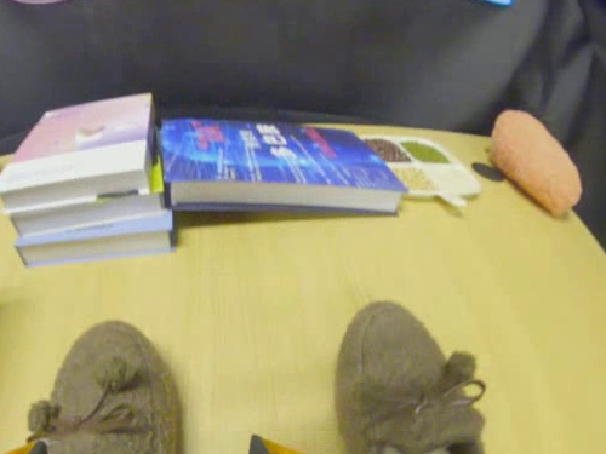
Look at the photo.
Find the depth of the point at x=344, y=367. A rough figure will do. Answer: 242mm.
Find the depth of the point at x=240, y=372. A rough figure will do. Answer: 272mm.
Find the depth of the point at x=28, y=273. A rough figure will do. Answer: 326mm.
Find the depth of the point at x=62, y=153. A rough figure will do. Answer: 359mm.
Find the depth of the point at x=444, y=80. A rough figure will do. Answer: 729mm.
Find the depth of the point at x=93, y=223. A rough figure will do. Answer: 343mm.
